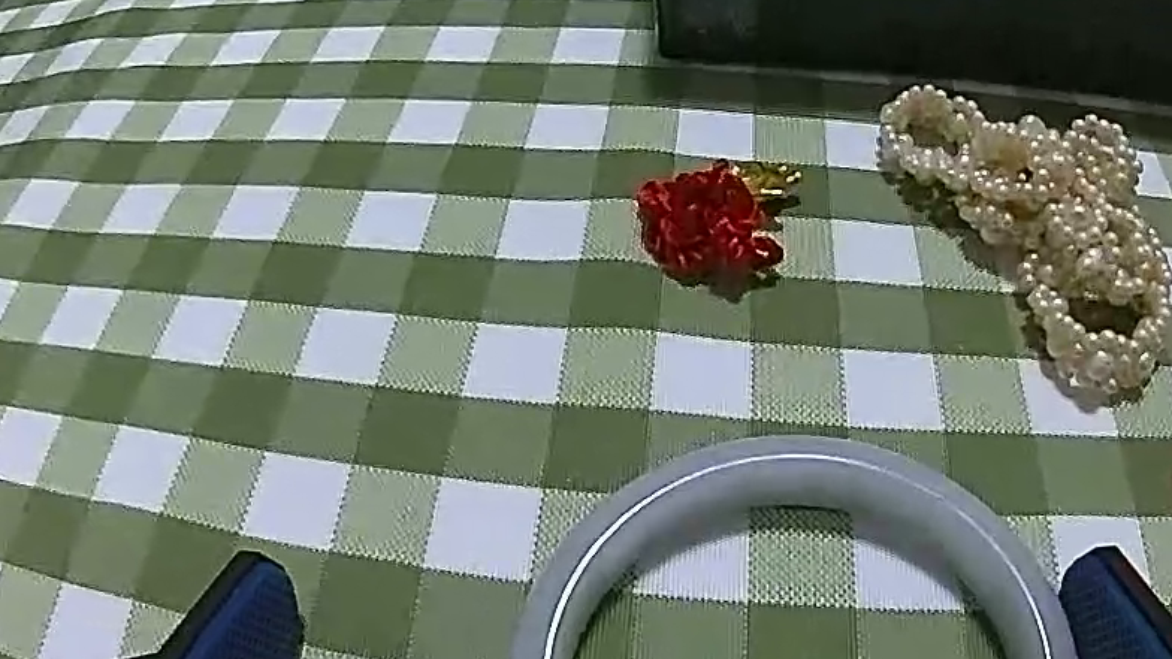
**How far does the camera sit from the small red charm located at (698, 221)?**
14.7 centimeters

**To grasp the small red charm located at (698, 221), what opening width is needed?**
2.1 centimeters

